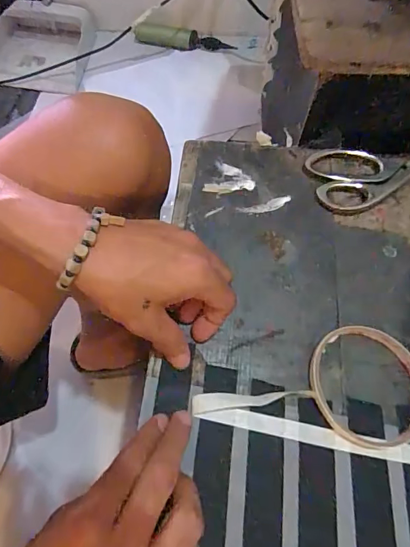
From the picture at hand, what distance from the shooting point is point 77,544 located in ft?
0.808

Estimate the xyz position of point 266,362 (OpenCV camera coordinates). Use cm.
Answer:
(4.7, 6.6, 34.9)

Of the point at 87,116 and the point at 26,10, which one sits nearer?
the point at 87,116

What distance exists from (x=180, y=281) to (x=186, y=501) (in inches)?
5.08

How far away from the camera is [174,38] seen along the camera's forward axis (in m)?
0.961

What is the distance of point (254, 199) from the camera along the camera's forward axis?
0.397m

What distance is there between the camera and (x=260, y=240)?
0.385 m

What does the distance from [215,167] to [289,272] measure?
5.06 inches

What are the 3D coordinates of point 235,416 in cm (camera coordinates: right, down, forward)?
(2.1, 10.2, 33.1)

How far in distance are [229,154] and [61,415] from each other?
0.516m

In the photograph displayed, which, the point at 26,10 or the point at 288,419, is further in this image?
the point at 26,10

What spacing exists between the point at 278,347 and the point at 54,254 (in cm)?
19.7

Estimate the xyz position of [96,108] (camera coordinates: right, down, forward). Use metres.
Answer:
(-0.095, -0.145, 0.325)

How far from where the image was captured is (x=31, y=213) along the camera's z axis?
0.262 meters

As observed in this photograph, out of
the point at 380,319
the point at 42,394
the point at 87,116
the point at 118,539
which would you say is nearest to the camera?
the point at 118,539

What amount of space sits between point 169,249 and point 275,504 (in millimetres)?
195

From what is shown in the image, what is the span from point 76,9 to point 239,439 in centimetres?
107.4

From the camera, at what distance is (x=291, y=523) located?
1.055 ft

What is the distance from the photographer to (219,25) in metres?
0.965

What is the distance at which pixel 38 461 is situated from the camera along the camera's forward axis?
2.173 ft

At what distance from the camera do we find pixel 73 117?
1.059ft

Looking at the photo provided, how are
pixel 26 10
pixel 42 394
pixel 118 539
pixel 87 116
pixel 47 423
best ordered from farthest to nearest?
pixel 26 10 > pixel 47 423 > pixel 42 394 > pixel 87 116 > pixel 118 539

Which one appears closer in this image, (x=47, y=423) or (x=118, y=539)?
(x=118, y=539)
